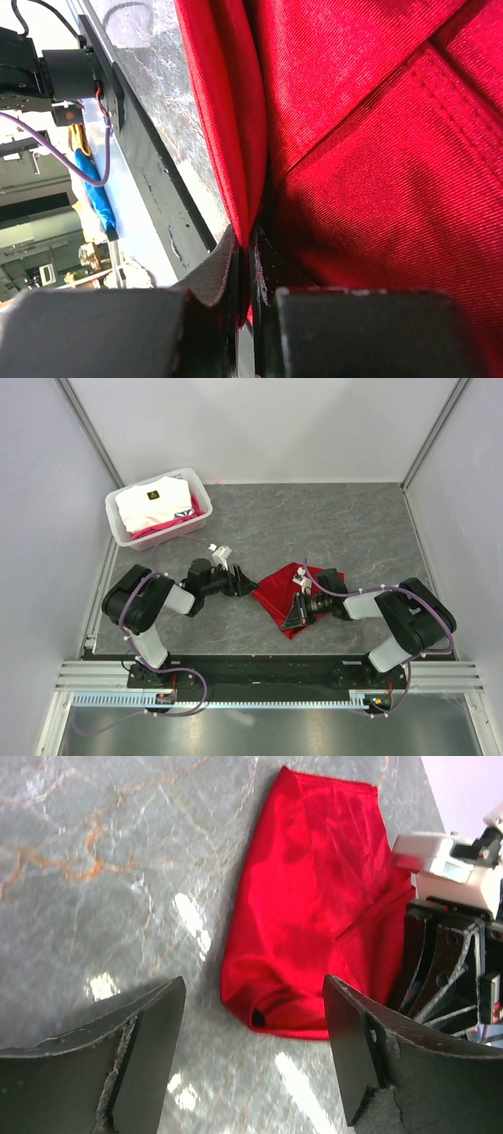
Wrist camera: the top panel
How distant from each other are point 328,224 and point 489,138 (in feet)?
0.187

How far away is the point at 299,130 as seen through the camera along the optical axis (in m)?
0.111

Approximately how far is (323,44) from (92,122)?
0.695 meters

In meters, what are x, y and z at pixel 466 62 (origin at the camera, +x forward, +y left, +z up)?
(0.066, -0.046, 0.027)

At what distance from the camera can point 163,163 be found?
295mm

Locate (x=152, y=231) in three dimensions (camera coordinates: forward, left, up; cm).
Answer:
(40.7, 13.0, -5.6)

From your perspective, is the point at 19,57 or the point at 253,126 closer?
the point at 253,126

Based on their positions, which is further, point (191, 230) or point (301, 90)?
point (191, 230)

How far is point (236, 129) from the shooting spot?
0.378 ft

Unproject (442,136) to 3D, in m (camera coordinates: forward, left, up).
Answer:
(0.073, -0.046, 0.013)

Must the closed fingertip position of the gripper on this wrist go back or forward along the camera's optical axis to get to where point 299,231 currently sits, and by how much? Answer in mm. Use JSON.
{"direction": "back", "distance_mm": 21}

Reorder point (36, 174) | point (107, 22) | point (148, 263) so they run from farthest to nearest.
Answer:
1. point (36, 174)
2. point (148, 263)
3. point (107, 22)

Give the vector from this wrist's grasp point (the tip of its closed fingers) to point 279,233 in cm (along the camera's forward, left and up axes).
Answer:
(-1.1, -1.5, 0.1)

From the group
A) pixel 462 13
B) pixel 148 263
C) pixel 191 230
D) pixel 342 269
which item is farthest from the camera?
pixel 148 263

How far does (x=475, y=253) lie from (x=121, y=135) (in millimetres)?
409

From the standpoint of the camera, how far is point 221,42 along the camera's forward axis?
11.4cm

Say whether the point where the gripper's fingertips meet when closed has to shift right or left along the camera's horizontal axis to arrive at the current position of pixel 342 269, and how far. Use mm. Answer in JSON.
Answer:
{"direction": "right", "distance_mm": 36}

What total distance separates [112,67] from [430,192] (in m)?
0.390

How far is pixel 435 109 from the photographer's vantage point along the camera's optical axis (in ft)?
0.238

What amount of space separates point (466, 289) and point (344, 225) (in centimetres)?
3.8

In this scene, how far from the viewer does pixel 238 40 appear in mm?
114

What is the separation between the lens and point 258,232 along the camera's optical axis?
5.13 inches

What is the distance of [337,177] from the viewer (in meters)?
0.103

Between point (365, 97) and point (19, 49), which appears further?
point (19, 49)

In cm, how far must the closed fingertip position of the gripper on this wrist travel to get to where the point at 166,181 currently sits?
17.0

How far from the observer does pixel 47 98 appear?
37.2 cm

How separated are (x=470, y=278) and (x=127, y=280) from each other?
2.247ft
